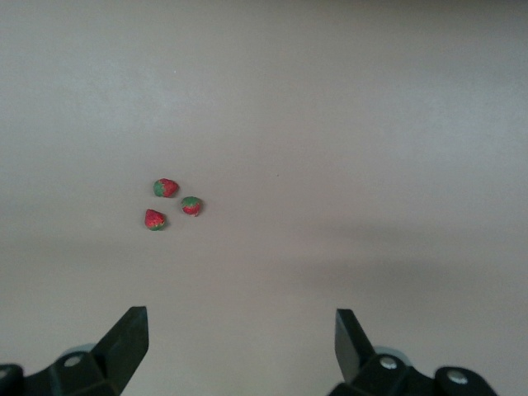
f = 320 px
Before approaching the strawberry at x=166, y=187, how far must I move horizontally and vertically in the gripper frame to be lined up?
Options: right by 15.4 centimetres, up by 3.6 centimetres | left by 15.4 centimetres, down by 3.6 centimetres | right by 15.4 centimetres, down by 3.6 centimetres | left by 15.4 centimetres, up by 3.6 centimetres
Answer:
left by 15.4 centimetres, up by 3.6 centimetres
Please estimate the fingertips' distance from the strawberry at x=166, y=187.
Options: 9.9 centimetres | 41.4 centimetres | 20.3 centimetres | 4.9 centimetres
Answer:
41.4 centimetres
